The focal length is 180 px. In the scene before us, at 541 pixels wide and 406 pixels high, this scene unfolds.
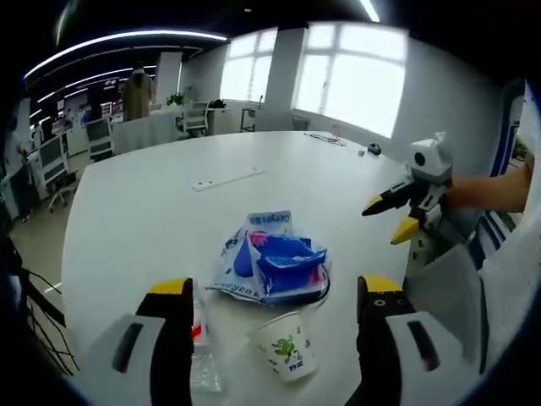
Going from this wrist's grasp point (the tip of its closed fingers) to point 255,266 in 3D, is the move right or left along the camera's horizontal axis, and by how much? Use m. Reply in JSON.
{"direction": "left", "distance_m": 0.023}

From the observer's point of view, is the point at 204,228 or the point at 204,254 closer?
the point at 204,254

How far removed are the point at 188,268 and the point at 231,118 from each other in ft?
11.660

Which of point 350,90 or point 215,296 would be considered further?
point 350,90

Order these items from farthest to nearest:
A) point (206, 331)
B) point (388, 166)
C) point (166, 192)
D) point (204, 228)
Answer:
1. point (388, 166)
2. point (166, 192)
3. point (204, 228)
4. point (206, 331)

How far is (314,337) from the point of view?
205 millimetres

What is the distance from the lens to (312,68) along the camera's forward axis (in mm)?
2292

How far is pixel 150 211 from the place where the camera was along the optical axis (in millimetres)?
374

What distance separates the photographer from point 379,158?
143.3cm

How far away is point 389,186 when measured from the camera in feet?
2.676

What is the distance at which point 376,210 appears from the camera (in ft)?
0.884

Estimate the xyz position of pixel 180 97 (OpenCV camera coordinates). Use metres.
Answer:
(-1.858, -2.031, 2.688)

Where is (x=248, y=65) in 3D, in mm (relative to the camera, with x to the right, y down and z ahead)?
(-580, -2983, 3045)

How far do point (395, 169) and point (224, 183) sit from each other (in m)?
1.328

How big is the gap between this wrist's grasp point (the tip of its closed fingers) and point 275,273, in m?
0.116

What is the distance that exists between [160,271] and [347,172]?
0.863 metres

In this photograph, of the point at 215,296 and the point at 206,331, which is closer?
the point at 206,331

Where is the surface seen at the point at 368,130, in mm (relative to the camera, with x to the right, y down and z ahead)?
(1309, -989, 2102)

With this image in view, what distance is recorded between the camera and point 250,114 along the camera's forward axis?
114.67 inches

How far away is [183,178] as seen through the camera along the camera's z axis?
1.772ft

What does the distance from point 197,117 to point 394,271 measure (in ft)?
11.479

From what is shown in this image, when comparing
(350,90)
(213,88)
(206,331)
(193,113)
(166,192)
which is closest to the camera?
(206,331)

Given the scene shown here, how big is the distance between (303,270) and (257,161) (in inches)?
22.81

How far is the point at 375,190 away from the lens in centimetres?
71.6

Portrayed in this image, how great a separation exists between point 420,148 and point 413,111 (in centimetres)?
230.2

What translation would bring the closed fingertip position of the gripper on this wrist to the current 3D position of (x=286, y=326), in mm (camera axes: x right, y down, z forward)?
(15, 93, 43)

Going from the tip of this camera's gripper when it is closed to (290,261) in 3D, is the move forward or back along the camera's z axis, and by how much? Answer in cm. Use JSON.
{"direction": "forward", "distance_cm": 12.3}
